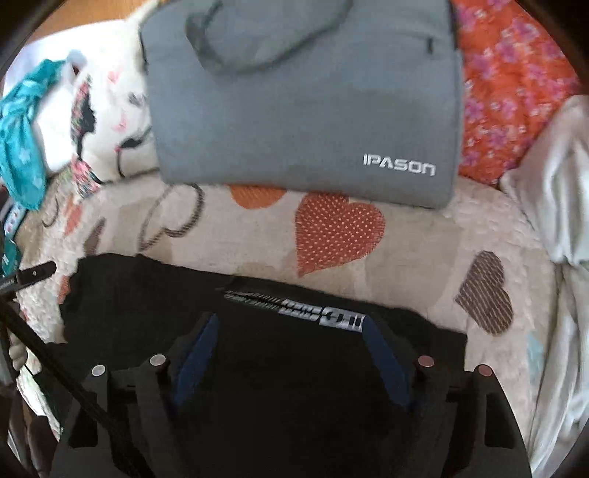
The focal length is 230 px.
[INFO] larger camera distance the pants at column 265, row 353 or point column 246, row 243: Point column 246, row 243.
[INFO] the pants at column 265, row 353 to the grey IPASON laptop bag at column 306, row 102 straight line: 0.225 metres.
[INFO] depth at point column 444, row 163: 0.171 metres.
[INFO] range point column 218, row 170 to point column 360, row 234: 0.183 metres.
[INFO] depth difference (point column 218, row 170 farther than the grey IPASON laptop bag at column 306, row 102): 0.069 metres.
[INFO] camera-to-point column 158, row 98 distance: 0.213 metres.
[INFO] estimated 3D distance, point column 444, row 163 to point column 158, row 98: 0.353 metres.
